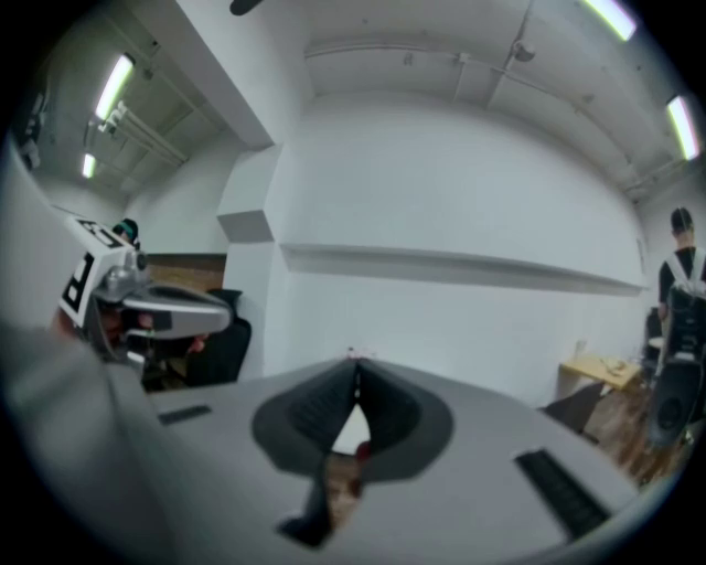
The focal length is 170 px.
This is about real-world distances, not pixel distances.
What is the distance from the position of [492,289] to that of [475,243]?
36.3 cm

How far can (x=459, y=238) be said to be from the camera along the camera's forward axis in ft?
2.61

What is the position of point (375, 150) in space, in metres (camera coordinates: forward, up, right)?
(0.939, 0.847, 0.133)

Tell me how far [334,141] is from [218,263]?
1.34m

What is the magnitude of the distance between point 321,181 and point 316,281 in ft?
2.11

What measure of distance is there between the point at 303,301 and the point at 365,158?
3.331ft

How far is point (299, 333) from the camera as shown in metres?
1.01

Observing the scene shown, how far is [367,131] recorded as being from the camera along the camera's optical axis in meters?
0.97

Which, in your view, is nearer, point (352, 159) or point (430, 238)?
point (430, 238)

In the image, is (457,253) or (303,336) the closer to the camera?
(457,253)

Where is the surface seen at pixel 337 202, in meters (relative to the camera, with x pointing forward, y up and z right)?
(0.916, 0.443, -0.108)

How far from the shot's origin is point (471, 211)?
803 mm

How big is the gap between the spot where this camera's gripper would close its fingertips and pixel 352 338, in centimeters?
91.7

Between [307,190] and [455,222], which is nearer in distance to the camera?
[455,222]

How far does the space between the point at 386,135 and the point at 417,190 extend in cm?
52.9

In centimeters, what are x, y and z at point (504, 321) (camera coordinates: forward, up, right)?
(84.9, -28.2, 97.0)

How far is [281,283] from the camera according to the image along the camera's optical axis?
1.01 meters

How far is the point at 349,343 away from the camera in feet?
3.17

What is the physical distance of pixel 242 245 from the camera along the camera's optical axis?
3.100 ft

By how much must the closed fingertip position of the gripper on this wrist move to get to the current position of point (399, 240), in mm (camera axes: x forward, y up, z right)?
(732, 253, 238)

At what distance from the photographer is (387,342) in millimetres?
939

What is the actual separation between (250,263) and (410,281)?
97.9 cm

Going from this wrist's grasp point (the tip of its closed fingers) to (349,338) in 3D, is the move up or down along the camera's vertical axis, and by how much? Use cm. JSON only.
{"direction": "down", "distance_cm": 31.0}

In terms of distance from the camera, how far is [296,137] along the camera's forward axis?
105.9 centimetres

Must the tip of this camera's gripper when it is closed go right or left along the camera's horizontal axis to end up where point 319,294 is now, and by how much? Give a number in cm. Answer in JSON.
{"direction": "left", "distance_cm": 22.2}
